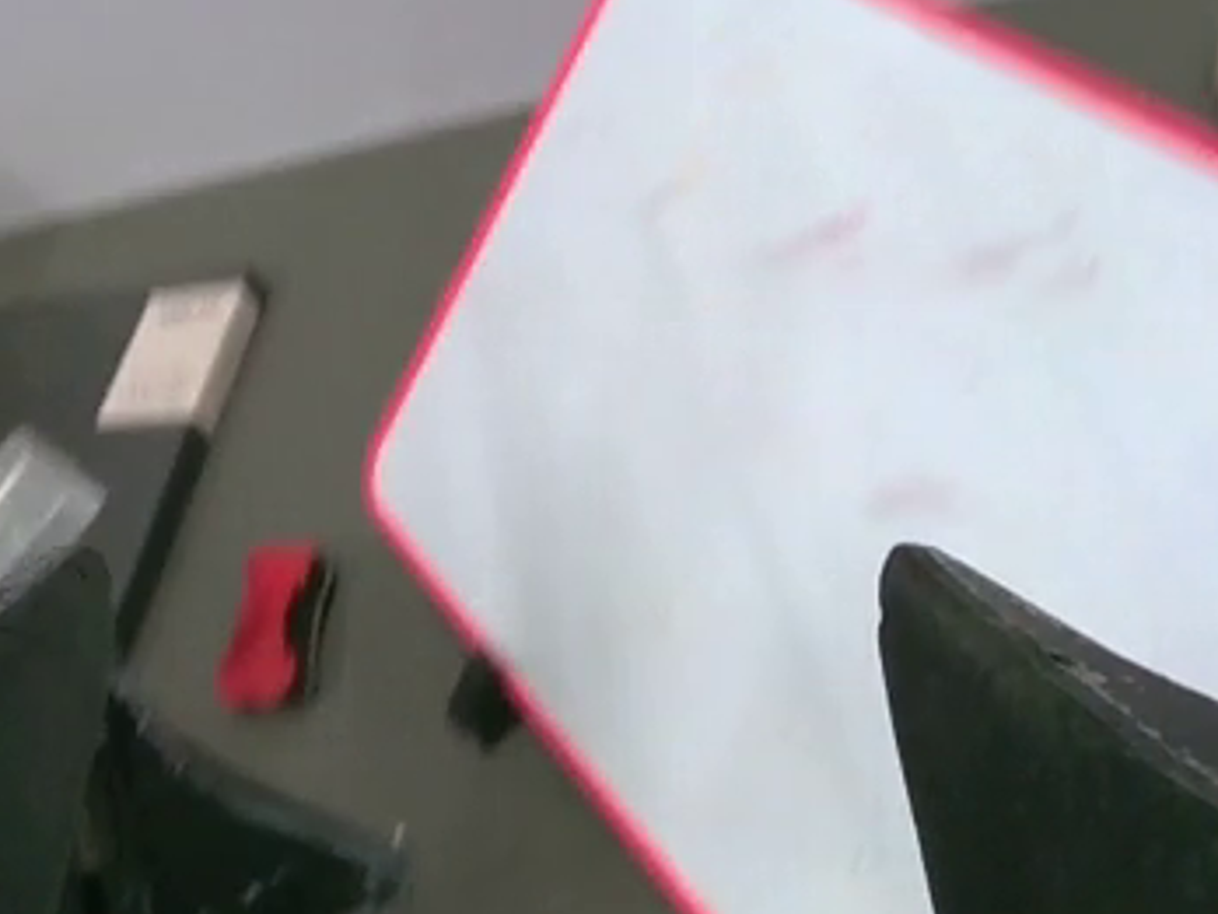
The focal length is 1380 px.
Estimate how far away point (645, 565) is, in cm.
47.2
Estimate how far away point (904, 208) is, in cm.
41.8
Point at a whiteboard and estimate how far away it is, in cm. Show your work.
Location: (834, 274)
Edges: (611, 808), (1173, 119)
Apparent size = √((1173 − 611)² + (808 − 119)²) = 889 px
Real size ≈ 27.7 cm
Distance from the camera = focal length × real size ÷ apparent size = 1380 × 27.7 ÷ 889 = 43.0 cm
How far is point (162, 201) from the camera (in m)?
0.801
